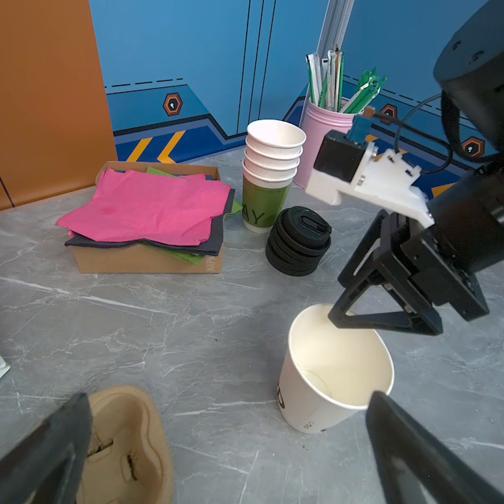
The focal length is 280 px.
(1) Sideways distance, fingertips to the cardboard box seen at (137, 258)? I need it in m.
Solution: 0.124 meters left.
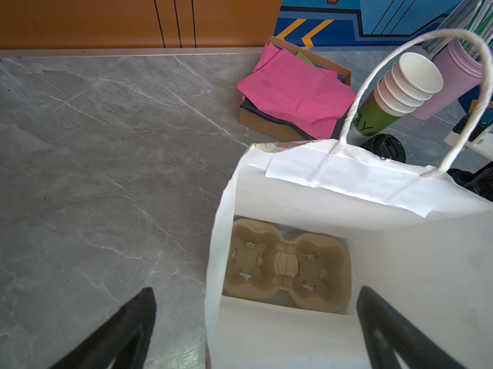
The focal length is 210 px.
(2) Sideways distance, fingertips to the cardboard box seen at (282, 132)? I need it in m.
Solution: 0.057 meters right.
